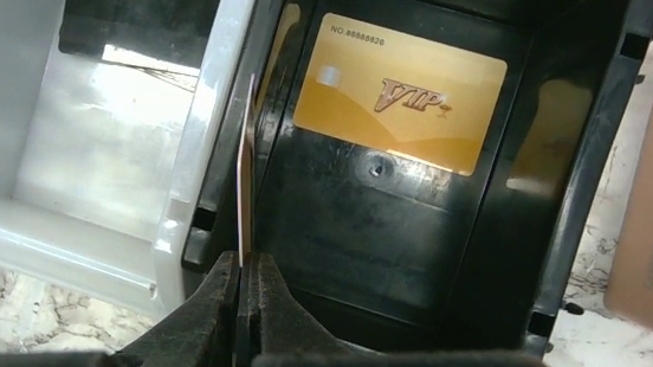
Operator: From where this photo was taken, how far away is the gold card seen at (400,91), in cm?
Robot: 23.5cm
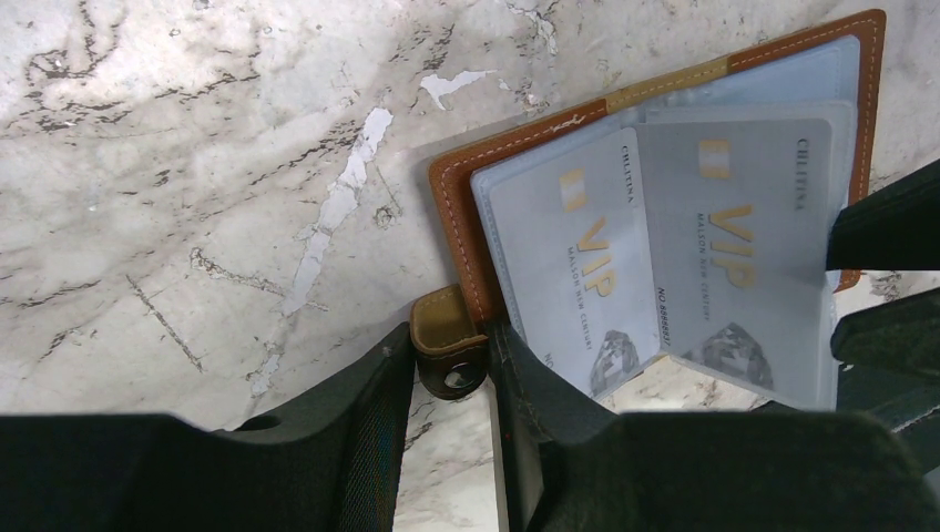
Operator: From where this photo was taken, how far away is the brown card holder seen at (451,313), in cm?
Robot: 14.7cm
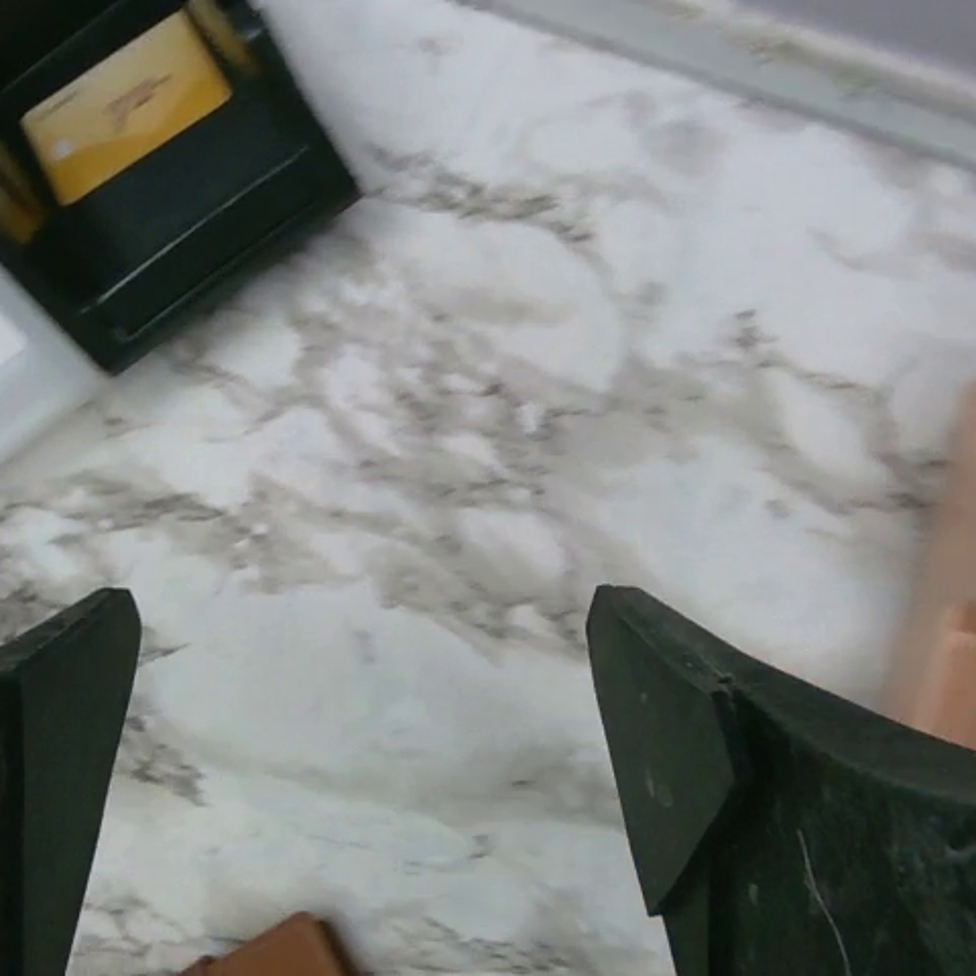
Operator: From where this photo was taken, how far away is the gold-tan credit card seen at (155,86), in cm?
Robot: 38.1cm
